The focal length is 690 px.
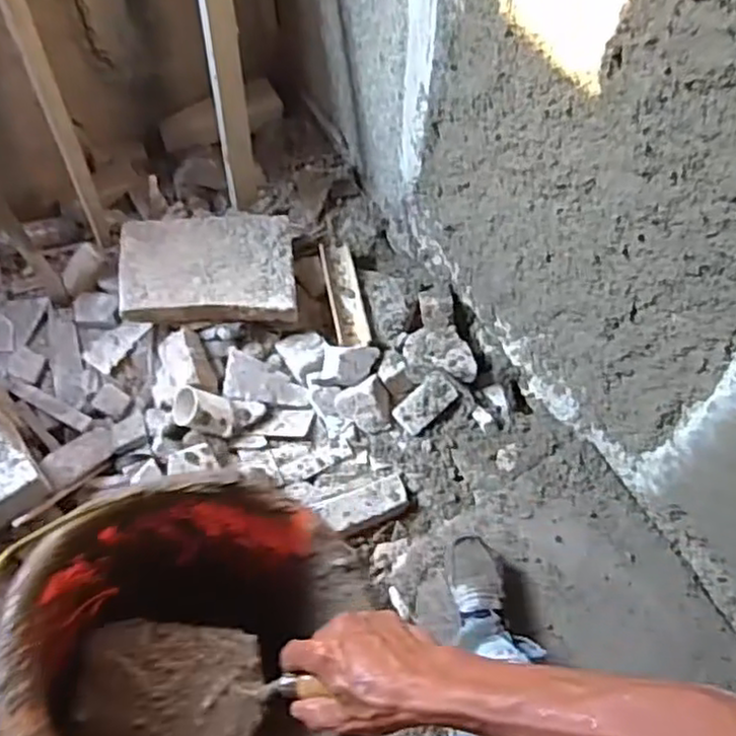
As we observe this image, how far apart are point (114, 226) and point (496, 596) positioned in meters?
1.274

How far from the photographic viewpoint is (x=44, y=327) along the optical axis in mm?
1690

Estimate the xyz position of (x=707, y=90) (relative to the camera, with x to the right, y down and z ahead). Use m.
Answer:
(0.380, -0.311, 0.777)

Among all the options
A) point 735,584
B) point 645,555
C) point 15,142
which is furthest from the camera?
point 15,142

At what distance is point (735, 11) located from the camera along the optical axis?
2.306ft

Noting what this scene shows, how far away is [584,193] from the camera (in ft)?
3.478

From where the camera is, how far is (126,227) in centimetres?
162.9

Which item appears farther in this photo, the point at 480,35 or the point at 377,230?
the point at 377,230

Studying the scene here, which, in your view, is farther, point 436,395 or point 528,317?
point 436,395

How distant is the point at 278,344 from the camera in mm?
1683

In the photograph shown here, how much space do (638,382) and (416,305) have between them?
2.027ft

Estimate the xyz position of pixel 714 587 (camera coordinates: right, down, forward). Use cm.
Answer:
(63.6, 40.3, 127.3)

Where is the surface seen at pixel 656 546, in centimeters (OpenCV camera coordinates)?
(55.8, 34.6, 134.3)

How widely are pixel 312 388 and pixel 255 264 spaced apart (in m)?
0.319

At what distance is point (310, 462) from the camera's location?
1.562 m

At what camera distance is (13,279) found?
1.740 m

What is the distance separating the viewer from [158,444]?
153.6 centimetres

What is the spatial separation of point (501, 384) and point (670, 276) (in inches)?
25.40

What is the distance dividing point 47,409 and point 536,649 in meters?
1.183

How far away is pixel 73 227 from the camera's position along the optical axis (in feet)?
5.879

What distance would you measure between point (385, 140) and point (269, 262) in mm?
388

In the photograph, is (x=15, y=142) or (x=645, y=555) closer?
(x=645, y=555)

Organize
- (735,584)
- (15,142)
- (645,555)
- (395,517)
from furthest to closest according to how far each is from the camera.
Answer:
(15,142) > (395,517) > (645,555) > (735,584)
